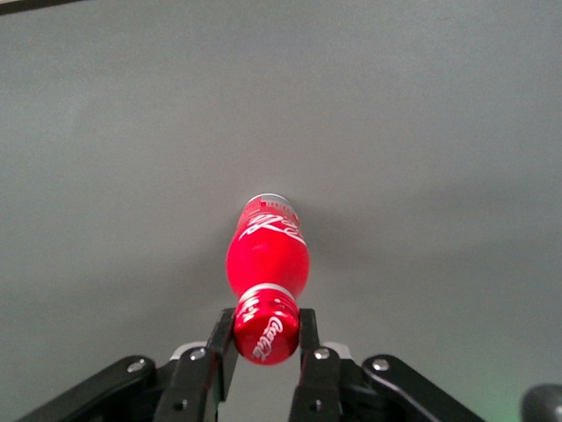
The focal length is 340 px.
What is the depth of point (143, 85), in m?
0.286
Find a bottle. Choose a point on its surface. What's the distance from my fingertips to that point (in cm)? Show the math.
Where the fingertips would meet: pixel (263, 327), depth ≈ 15.5 cm
Bottle: pixel (268, 263), depth ≈ 18.4 cm
Forward = object depth - fingertip depth = 18.4 - 15.5 = 2.9 cm
Right of the fingertips ≈ 0.1 cm
Down from the fingertips ≈ -2.5 cm
Total distance = √(forward² + right² + down²) = √(2.9² + 0.1² + (-2.5)²) = 3.8 cm
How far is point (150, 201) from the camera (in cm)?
30.8
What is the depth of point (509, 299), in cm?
35.2
